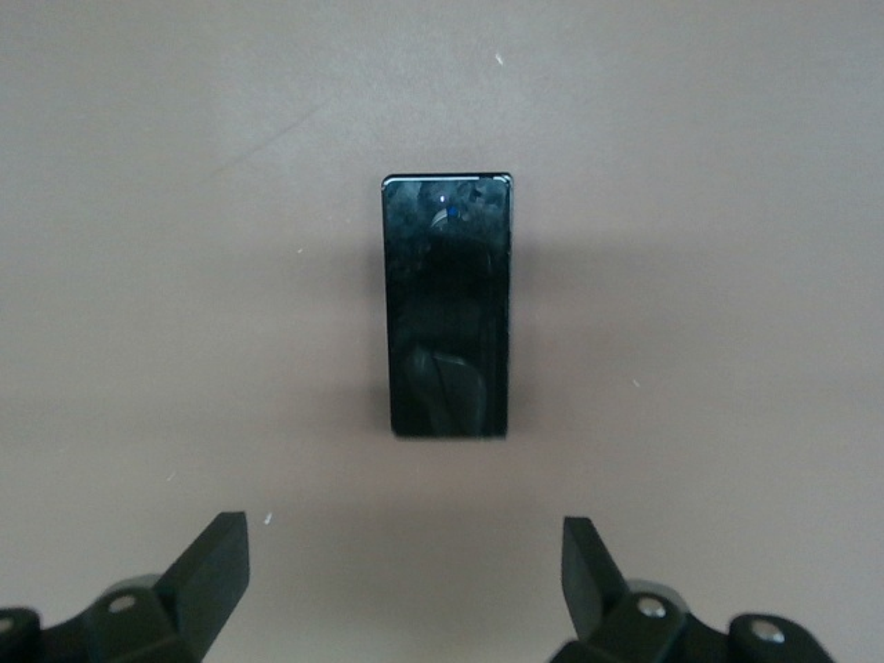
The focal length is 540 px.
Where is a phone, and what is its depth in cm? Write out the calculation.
Position in the image: (446, 221)
Endpoints: (446, 174), (446, 437)
Size in the image = 437 - 174 = 263 px
Real size: about 15.5 cm
Distance = focal length * real size / size in the image = 540 * 15.5 / 263 = 31.8 cm
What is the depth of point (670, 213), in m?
0.305
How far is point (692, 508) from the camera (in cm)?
35.5
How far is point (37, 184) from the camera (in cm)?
30.2
